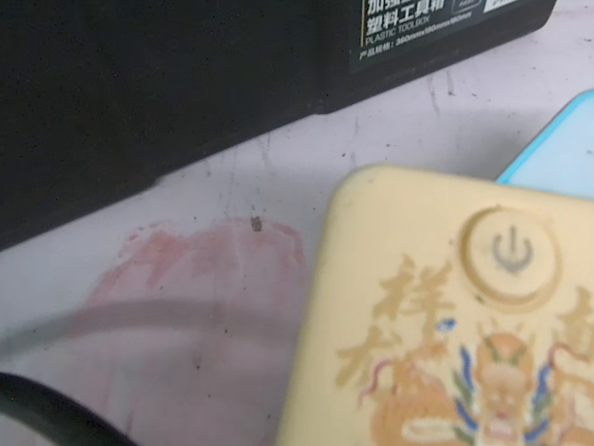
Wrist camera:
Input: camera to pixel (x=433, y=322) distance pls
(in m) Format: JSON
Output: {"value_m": 0.067}
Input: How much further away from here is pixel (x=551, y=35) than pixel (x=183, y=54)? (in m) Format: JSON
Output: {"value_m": 0.077}
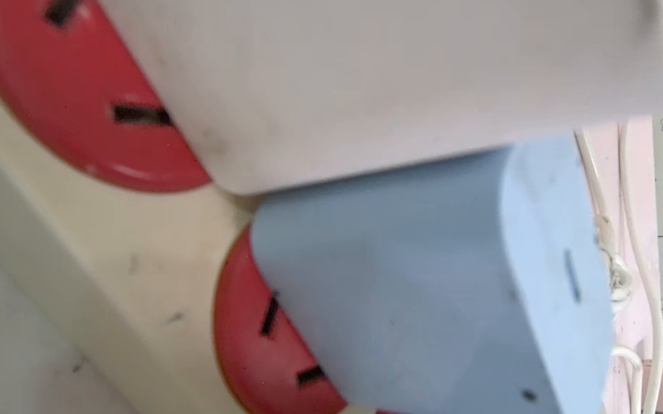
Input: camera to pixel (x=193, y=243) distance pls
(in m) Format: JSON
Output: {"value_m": 0.075}
